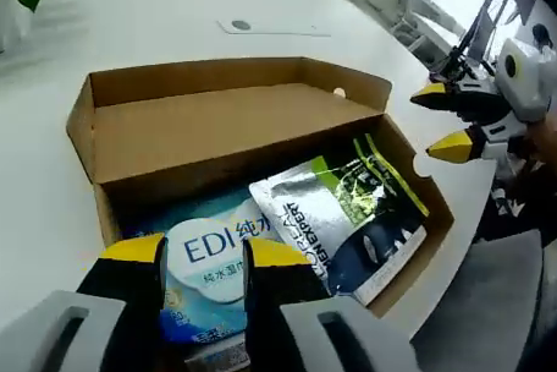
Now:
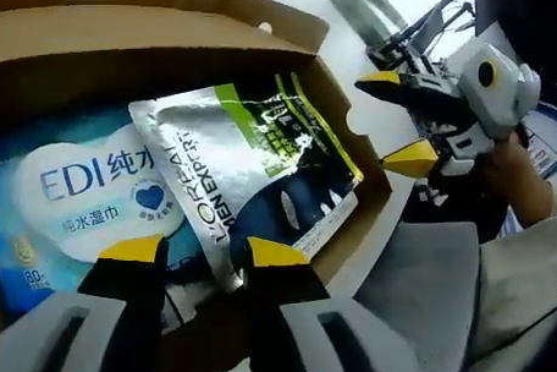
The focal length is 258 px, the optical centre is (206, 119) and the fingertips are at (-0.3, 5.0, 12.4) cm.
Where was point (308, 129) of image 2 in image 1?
[382, 181]
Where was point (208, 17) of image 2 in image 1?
[290, 89]
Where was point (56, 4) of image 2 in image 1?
[160, 96]
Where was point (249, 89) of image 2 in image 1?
[335, 157]
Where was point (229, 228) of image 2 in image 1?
[327, 267]
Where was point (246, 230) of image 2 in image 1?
[340, 268]
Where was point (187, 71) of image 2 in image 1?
[286, 149]
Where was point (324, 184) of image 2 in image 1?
[397, 224]
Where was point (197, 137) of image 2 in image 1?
[300, 204]
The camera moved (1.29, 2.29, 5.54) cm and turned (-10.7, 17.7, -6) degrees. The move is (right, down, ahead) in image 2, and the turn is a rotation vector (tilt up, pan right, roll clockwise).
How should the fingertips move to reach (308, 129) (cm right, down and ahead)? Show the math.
In image 1: (382, 181)
Lens distortion: too large to triangulate
Depth ≈ 19.6 cm
Right of the camera ≈ 8.2 cm
Down from the camera ≈ 0.7 cm
Offset = (right, down, depth) − fingertips = (8.2, 0.7, 19.6) − (-0.3, 5.0, 12.4) = (8.5, -4.3, 7.2) cm
Between the fingers? no
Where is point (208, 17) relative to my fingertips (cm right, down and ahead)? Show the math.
In image 1: (290, 89)
Lens distortion: too large to triangulate
Depth ≈ 27.5 cm
Right of the camera ≈ 0.2 cm
Down from the camera ≈ -11.5 cm
Offset = (right, down, depth) − fingertips = (0.2, -11.5, 27.5) − (-0.3, 5.0, 12.4) = (0.5, -16.5, 15.1) cm
Between the fingers? no
